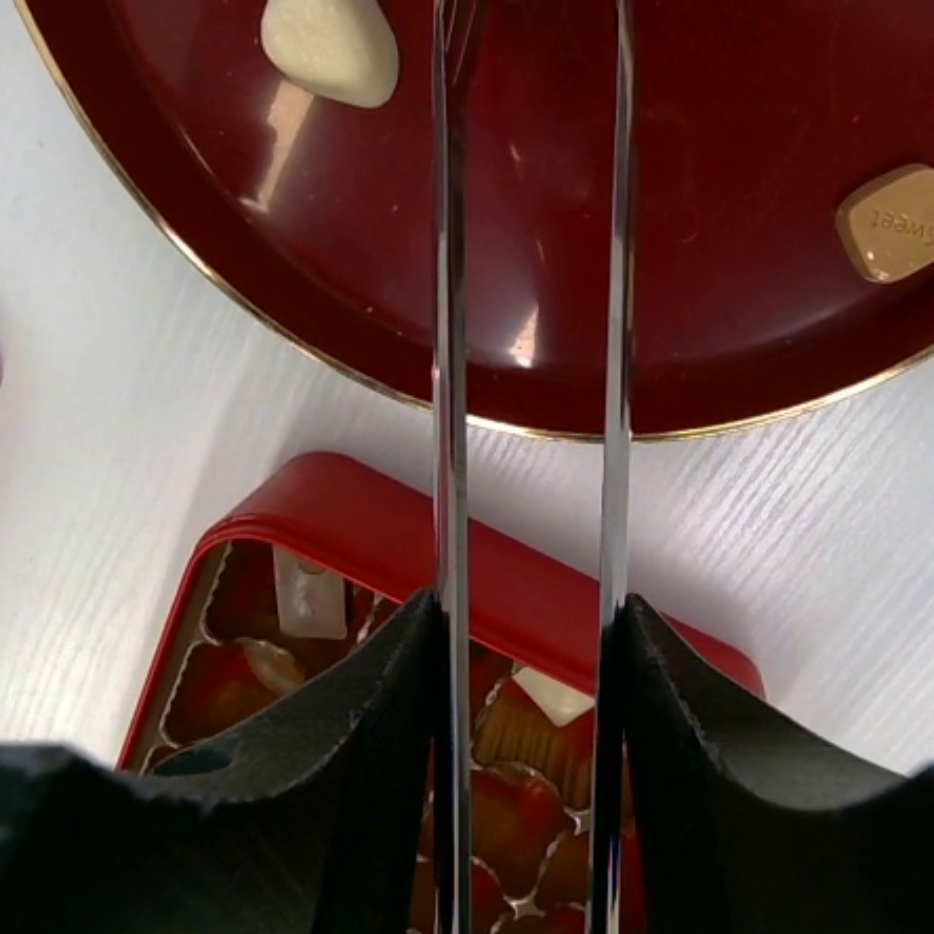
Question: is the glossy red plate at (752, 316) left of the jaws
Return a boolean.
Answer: false

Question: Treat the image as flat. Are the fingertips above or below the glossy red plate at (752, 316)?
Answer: below

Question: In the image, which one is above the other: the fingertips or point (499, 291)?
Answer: point (499, 291)

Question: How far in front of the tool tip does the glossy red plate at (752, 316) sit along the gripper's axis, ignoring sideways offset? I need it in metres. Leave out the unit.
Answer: 0.106

